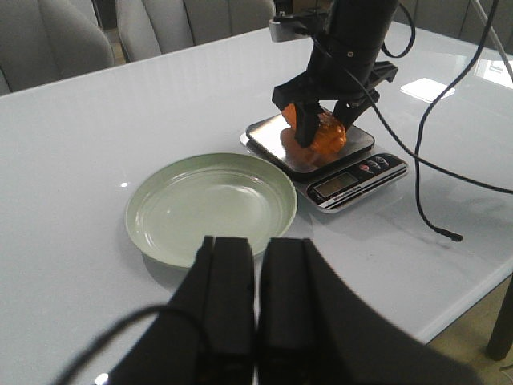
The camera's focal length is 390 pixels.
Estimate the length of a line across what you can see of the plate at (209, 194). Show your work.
Real size ≈ 19.4 cm
Edge pixels: (126, 224), (295, 192)
Size in pixels = √((295 - 126)² + (224 - 192)²) = 172 px
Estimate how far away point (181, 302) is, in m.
0.084
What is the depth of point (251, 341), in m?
0.077
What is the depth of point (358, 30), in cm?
38.6
